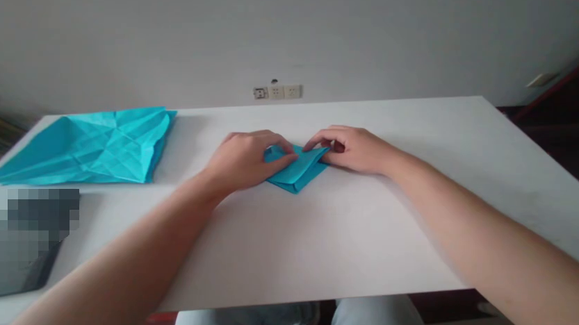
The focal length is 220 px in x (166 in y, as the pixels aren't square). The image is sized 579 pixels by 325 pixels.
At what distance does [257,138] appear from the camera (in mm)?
292

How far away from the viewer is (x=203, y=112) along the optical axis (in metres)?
0.457

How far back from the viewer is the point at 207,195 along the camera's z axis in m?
0.241

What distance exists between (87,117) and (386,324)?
70.7cm

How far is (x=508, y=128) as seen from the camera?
0.395 meters

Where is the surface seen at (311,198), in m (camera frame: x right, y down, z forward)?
(0.031, 0.067, 0.295)

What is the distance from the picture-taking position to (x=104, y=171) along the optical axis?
13.44 inches

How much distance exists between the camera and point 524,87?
1.297 m

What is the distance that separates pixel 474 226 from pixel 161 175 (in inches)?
16.39

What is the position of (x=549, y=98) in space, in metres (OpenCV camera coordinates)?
(1.384, -0.441, 1.204)

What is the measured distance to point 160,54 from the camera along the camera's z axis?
47.16 inches

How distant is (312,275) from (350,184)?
16.7cm

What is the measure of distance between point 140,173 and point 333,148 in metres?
0.299

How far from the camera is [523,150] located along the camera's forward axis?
0.351 meters

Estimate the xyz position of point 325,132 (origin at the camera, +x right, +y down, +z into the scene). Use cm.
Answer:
(5.3, -5.5, 32.8)

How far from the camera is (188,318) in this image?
0.324 m
